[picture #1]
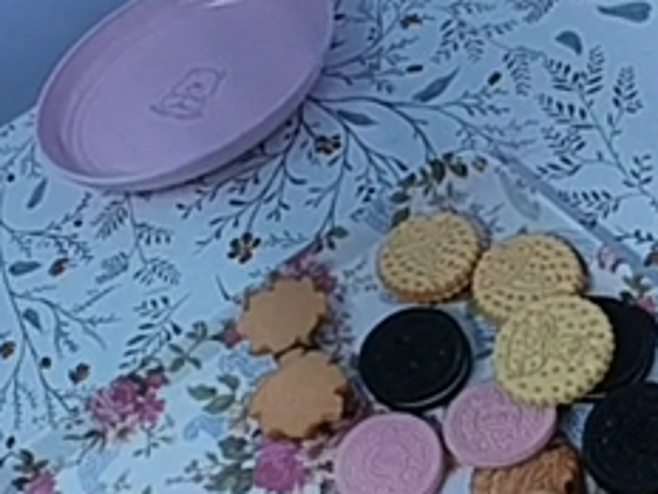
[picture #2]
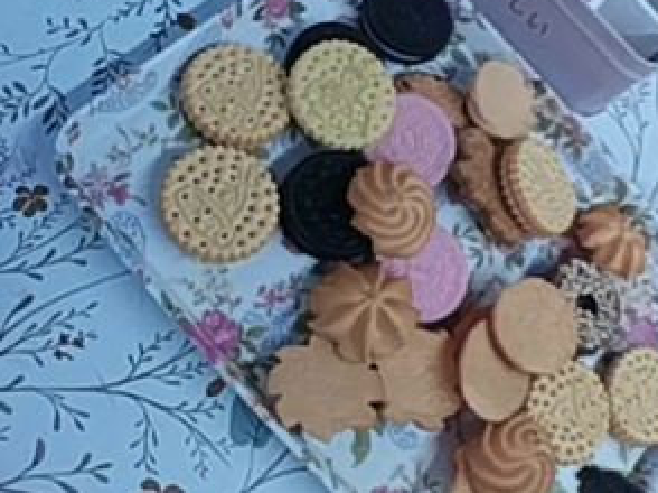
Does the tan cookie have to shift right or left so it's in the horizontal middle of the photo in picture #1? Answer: left
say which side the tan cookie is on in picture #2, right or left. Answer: left
